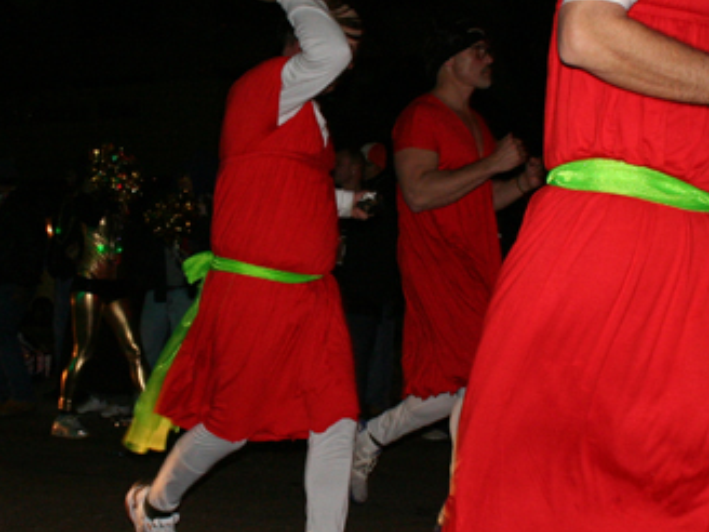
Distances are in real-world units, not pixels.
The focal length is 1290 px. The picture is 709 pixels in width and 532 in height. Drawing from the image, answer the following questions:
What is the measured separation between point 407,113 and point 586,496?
269 centimetres

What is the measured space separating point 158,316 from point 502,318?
24.5ft

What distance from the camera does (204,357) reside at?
440 cm

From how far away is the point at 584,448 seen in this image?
259 centimetres

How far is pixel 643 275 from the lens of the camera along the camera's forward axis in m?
2.57

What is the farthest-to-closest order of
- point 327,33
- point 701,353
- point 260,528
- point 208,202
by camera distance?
point 208,202
point 260,528
point 327,33
point 701,353

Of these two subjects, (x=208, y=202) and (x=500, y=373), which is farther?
(x=208, y=202)

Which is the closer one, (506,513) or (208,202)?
(506,513)

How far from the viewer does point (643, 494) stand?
2577 millimetres

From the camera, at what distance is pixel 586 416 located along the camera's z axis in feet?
8.44

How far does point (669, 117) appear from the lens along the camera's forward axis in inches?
102

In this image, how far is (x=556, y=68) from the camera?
2727 mm

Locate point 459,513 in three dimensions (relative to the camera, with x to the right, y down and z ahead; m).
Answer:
(0.21, 0.51, 2.68)

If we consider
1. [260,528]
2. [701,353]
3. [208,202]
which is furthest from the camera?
[208,202]

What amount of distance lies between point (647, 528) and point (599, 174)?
0.70m

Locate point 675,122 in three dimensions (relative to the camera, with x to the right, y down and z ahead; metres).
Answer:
(0.64, -0.29, 2.59)

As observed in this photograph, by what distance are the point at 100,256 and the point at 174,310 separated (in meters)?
1.36

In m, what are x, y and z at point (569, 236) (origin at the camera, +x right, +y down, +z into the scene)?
(0.43, -0.06, 2.61)

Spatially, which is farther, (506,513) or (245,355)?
(245,355)

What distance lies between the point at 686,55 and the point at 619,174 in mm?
296

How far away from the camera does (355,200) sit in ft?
16.8

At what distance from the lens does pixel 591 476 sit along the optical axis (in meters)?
2.59

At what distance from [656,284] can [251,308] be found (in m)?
1.94
